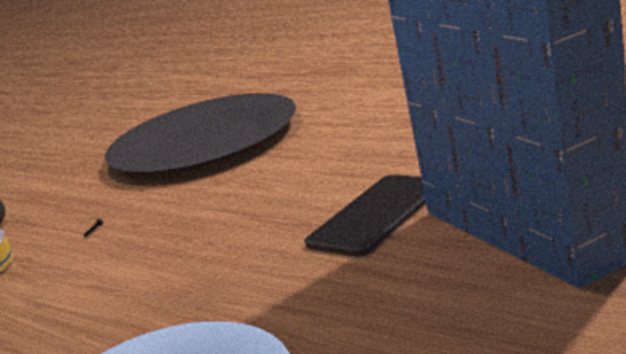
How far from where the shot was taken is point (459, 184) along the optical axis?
0.773 metres

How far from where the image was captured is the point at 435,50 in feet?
2.403

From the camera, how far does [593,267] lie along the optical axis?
0.675 meters

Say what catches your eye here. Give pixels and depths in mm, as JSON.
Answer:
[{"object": "box", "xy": [515, 55], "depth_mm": 643}, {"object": "plate", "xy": [200, 132], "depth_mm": 1207}]

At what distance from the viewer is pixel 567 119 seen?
629mm

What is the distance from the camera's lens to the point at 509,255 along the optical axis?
74.2cm

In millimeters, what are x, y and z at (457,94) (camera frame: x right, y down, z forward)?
(112, -64, 726)

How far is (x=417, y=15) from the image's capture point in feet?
2.418

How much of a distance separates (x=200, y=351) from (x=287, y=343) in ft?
0.218

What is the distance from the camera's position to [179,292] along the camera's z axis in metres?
0.808

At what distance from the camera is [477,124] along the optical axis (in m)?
0.717

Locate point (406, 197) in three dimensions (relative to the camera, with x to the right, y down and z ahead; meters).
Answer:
(0.087, 0.019, 0.868)
